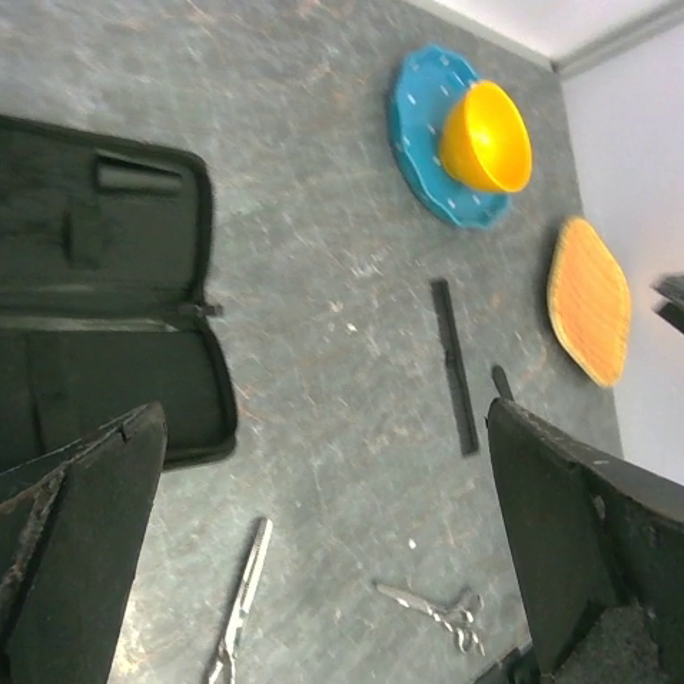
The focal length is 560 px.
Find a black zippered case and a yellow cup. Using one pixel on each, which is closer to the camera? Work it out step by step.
Black zippered case: at (39, 251), depth ≈ 32.3 cm
Yellow cup: at (500, 168), depth ≈ 59.1 cm
Comparison: 32.3 < 59.1
Closer to the camera: black zippered case
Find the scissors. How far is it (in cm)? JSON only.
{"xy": [235, 627], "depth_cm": 38.4}
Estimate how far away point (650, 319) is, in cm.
81.3
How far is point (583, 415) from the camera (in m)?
0.74
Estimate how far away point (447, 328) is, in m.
0.58
